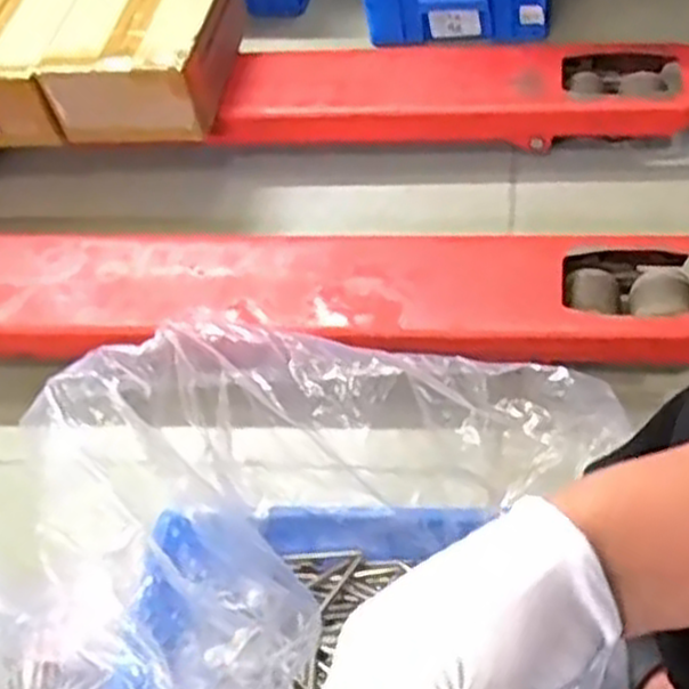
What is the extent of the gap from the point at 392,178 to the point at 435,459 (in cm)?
49.3

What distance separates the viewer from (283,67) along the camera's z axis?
125.3cm

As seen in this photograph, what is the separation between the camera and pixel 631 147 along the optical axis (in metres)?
1.192

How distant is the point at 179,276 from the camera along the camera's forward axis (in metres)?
1.067

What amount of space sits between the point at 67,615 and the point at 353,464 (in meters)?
0.409

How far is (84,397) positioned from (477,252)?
1.619 ft

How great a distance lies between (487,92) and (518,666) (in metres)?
1.009

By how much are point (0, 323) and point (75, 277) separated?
9.6cm

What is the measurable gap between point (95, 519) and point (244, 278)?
45.7 centimetres

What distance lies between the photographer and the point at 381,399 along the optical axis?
73.6cm

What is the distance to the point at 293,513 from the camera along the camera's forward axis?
0.816 meters

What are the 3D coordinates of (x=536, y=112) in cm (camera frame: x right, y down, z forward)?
(25.5, -30.8, 116.6)

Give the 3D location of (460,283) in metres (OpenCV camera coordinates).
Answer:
(0.134, -0.070, 1.021)

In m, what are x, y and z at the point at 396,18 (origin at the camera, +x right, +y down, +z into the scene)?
(0.082, -0.500, 1.380)

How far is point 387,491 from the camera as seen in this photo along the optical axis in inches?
38.16

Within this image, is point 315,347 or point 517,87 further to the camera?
point 517,87

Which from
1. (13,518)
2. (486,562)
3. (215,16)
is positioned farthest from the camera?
(215,16)

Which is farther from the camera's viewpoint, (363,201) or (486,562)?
(363,201)

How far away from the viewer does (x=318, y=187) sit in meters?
1.289

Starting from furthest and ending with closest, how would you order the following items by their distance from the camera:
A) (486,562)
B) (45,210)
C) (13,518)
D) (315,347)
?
(45,210), (13,518), (315,347), (486,562)

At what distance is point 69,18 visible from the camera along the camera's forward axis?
1228 mm

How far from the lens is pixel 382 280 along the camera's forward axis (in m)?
1.025

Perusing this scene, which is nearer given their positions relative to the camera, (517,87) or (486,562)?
(486,562)
